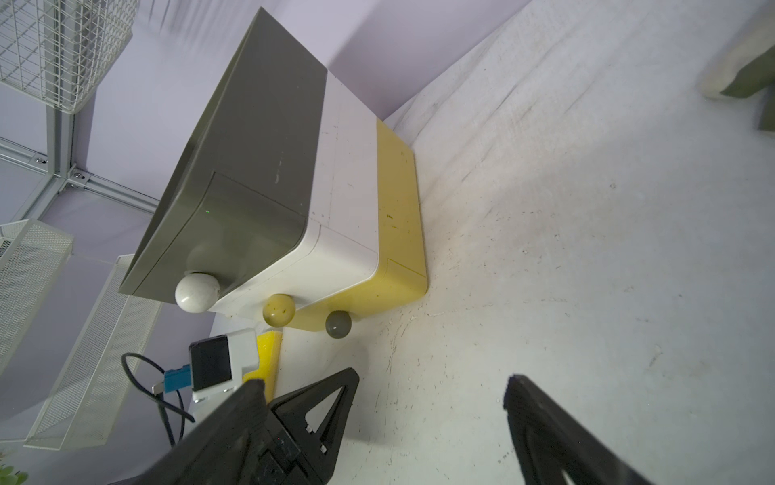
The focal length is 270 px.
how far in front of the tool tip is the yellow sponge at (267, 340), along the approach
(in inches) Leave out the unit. 10.2
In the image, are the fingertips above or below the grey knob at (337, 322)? Below
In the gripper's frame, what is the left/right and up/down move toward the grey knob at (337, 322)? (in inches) left 2.0 / down 4.7
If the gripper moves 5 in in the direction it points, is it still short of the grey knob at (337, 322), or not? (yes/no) Yes
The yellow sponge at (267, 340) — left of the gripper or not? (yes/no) Yes
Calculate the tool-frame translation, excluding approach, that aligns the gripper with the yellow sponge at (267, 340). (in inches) left 7.5 / down 9.8
